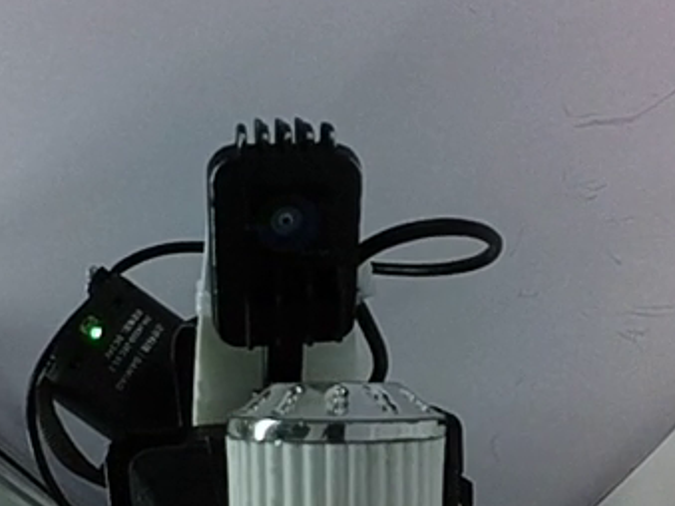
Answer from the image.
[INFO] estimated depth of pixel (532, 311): 66 cm.
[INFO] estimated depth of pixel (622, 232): 65 cm.
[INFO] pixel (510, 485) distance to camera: 71 cm.
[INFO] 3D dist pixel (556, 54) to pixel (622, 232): 19 cm.
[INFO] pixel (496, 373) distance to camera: 68 cm.
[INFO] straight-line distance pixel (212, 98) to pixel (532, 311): 37 cm.
